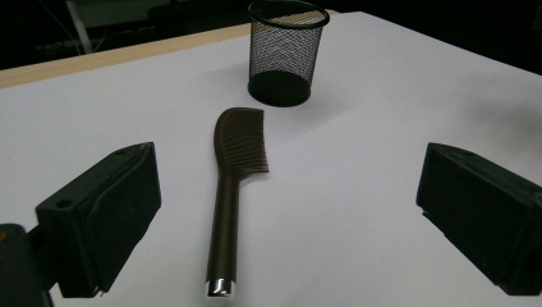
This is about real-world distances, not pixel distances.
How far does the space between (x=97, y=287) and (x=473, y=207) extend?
3.86 inches

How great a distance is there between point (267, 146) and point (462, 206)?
217mm

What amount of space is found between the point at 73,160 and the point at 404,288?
0.959 feet

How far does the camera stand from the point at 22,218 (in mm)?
205

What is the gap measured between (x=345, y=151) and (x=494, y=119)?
231mm

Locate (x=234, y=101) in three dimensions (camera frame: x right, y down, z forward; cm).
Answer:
(-4.5, -6.4, 34.1)

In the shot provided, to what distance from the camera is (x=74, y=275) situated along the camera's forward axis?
62mm

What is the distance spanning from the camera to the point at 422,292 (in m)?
0.19

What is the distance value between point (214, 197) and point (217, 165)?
0.103 feet

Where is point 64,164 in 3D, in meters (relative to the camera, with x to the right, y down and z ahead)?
(-0.185, 0.009, 0.246)

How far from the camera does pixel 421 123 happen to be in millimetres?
341

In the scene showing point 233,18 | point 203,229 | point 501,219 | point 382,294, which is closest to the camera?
point 501,219

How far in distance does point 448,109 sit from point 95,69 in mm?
478

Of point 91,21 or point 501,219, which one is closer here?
point 501,219

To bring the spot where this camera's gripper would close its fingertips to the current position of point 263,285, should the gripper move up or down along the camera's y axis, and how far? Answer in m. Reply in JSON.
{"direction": "down", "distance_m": 0.086}

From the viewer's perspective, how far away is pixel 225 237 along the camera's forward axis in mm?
190

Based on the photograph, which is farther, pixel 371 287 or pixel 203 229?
pixel 203 229

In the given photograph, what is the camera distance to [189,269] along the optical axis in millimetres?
189

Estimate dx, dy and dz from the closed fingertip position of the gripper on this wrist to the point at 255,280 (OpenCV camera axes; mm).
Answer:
(-21, 84, 76)

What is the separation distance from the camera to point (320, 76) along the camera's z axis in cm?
40.6

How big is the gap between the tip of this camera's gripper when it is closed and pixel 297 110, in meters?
0.23

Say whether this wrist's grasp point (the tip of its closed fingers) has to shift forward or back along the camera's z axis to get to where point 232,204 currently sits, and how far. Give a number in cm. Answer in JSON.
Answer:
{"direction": "forward", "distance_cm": 10.2}

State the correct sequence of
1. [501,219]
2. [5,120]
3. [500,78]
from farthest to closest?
1. [500,78]
2. [5,120]
3. [501,219]

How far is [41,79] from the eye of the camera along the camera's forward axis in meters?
0.37

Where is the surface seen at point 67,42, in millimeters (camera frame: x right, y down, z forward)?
(-1196, -650, 1612)

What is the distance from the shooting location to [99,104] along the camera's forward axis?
31.4cm

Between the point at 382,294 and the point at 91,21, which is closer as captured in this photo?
the point at 382,294
